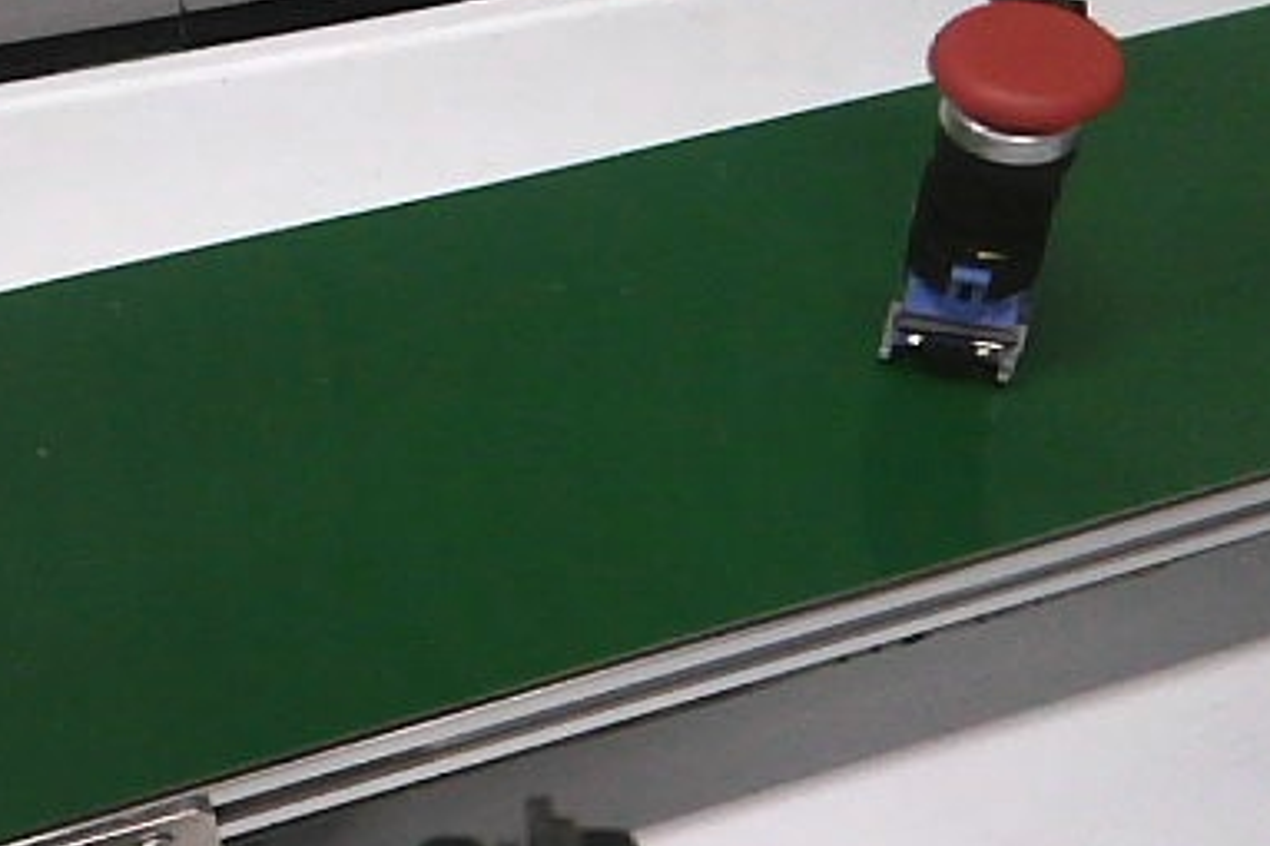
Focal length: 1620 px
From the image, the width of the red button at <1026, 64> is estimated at 3.6 centimeters.
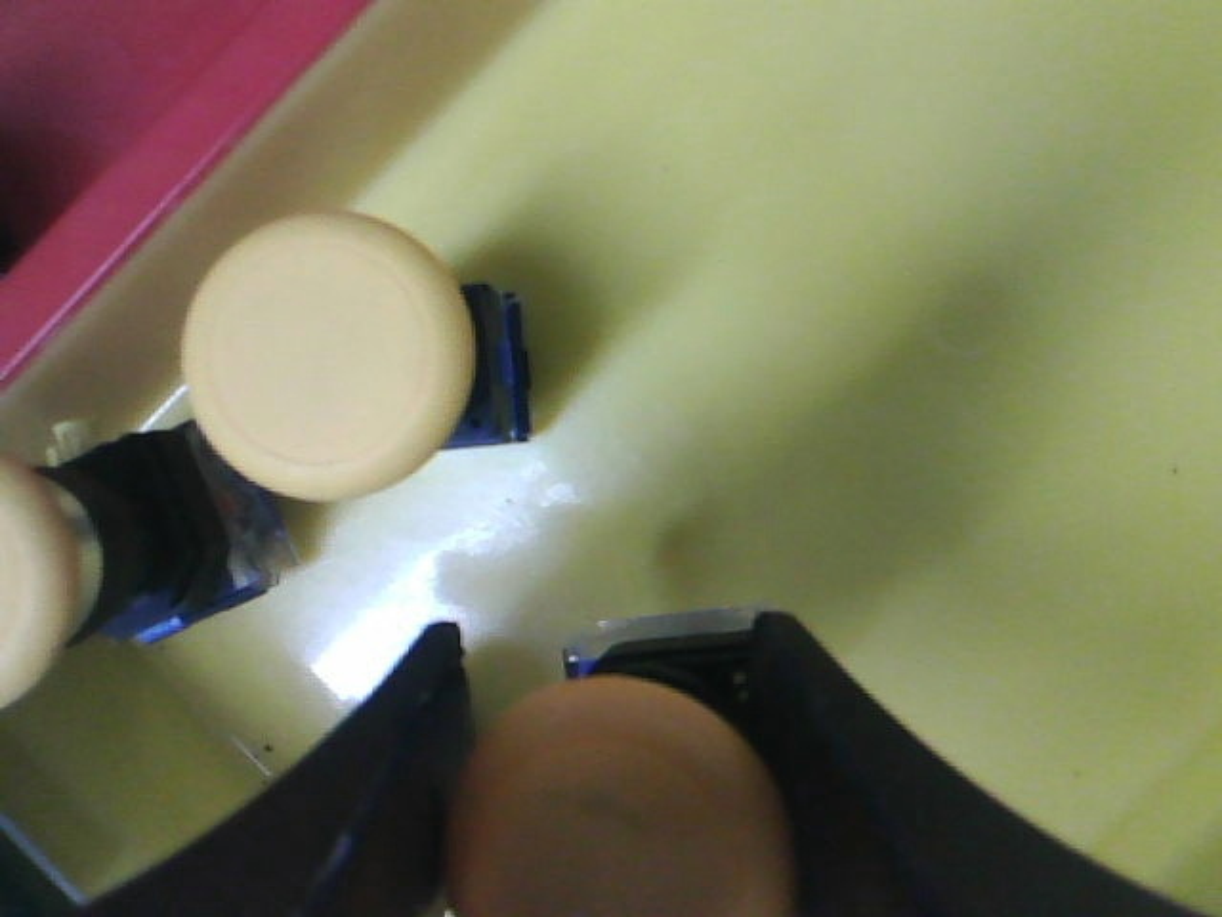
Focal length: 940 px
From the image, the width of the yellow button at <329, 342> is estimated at 3.8 centimeters.
